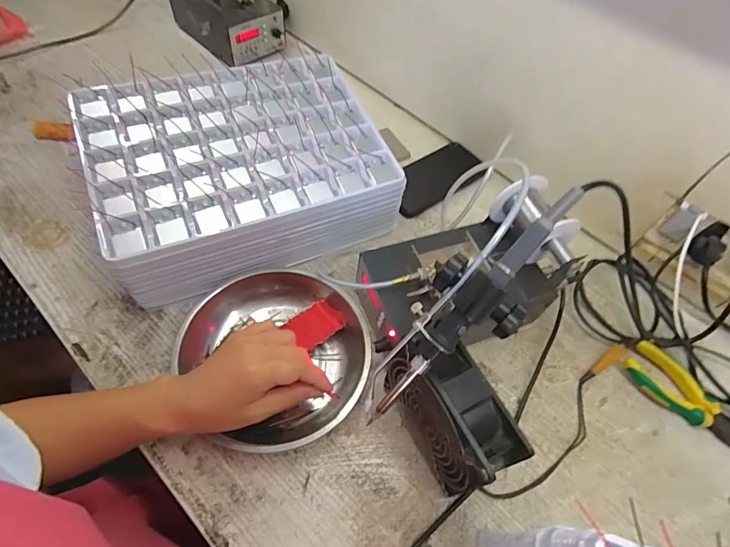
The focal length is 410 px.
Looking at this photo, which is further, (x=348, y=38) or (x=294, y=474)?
(x=348, y=38)

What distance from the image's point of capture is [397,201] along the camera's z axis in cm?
48.4

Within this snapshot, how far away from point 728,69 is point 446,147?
0.320 m

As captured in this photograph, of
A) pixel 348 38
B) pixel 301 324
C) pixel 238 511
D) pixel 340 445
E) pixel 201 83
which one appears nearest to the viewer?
pixel 238 511

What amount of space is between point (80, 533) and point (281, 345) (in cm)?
18.7

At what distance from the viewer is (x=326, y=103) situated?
0.500 m

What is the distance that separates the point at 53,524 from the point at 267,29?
70.7 centimetres

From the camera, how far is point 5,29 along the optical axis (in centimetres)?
64.8

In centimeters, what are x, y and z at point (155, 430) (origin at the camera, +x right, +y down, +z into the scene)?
(-17.0, 12.7, 33.2)

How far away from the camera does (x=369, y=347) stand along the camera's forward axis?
1.337 feet

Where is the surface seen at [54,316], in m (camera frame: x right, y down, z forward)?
(-0.325, 0.045, 0.430)

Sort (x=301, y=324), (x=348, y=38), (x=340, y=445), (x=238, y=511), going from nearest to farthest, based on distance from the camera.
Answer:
(x=238, y=511) → (x=340, y=445) → (x=301, y=324) → (x=348, y=38)

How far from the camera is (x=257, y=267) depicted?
459 millimetres

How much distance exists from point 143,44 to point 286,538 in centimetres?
77.6

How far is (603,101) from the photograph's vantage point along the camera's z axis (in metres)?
0.462

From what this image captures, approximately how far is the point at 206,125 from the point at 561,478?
519 millimetres

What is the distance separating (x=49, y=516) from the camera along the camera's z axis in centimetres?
27.4

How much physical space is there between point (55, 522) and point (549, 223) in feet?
1.260

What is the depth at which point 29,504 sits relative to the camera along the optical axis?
0.888ft

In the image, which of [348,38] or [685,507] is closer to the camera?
[685,507]

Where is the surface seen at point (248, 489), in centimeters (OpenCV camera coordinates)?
(-10.3, 19.2, 36.4)

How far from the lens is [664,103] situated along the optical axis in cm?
43.0

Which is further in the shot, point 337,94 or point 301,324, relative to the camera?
point 337,94
